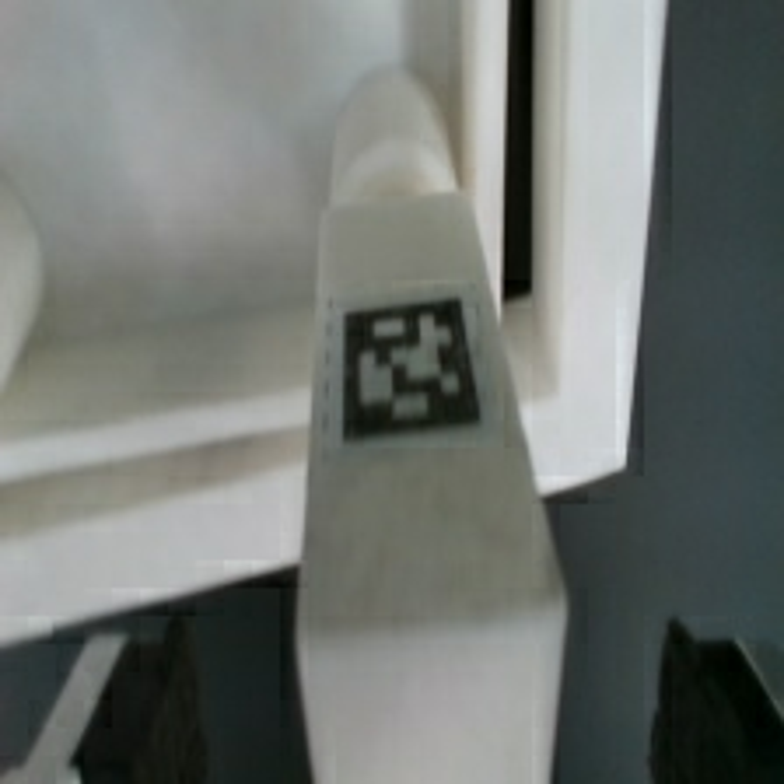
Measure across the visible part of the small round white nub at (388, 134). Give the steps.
Physical span ≈ 2.6 cm
Opposite edges: (338, 139), (443, 129)
Apparent span = sqrt((443 - 338)^2 + (139 - 129)^2) = 105 px
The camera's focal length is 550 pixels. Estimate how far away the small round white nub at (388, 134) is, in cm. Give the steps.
Distance = focal length * physical span / apparent span = 550 * 2.6 / 105 = 13.6 cm
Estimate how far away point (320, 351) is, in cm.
9.0
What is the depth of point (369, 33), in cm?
14.1
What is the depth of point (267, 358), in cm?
15.6
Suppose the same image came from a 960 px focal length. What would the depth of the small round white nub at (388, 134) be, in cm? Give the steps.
Distance = focal length * physical span / apparent span = 960 * 2.6 / 105 = 23.8 cm
